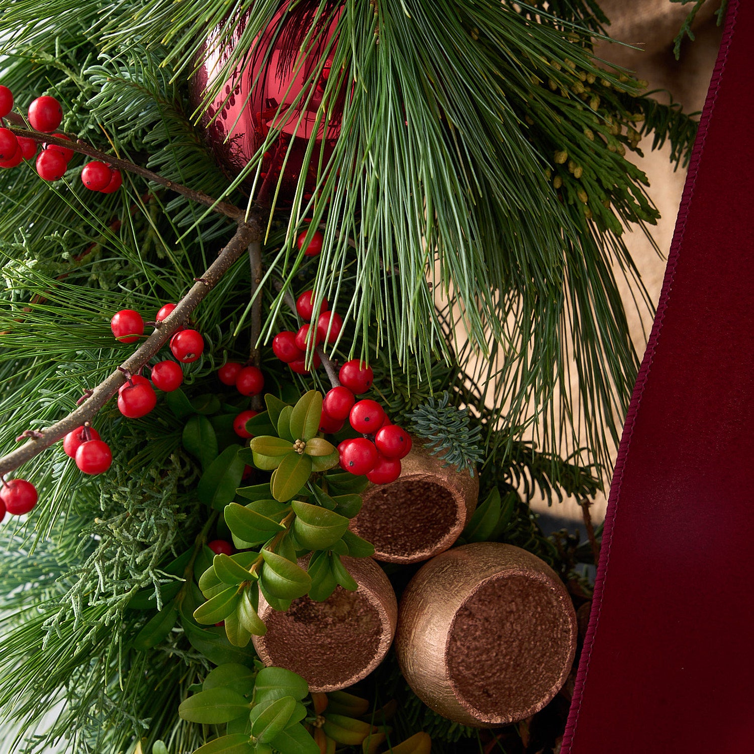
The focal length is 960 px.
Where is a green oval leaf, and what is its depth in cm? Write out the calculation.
Position in the image: (213, 707)
Edge pixels: (178, 710), (248, 702)
Size in the image = sqrt((248 - 178)^2 + (710 - 702)^2) = 70 px
True size ≈ 1.7 cm
Distance = focal length * true size / size in the image = 960 * 1.7 / 70 = 23.3 cm
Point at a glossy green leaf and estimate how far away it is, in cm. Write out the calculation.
Position in the image: (221, 478)
Edge pixels: (209, 505), (236, 445)
Size in the image = sqrt((236 - 209)^2 + (505 - 445)^2) = 66 px
True size ≈ 1.8 cm
Distance = focal length * true size / size in the image = 960 * 1.8 / 66 = 26.2 cm
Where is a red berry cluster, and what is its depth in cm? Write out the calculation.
Position in the image: (365, 422)
Edge pixels: (341, 368), (387, 482)
Size in the image = sqrt((387 - 341)^2 + (482 - 368)^2) = 123 px
True size ≈ 3.0 cm
Distance = focal length * true size / size in the image = 960 * 3.0 / 123 = 23.4 cm
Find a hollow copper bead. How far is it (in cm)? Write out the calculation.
Position in the image: (485, 634)
Edge pixels: (482, 726), (490, 542)
Size in the image = sqrt((490 - 482)^2 + (726 - 542)^2) = 184 px
True size ≈ 4.8 cm
Distance = focal length * true size / size in the image = 960 * 4.8 / 184 = 25.0 cm
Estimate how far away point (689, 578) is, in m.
0.232
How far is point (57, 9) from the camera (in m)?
0.242
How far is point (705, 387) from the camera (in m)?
0.228
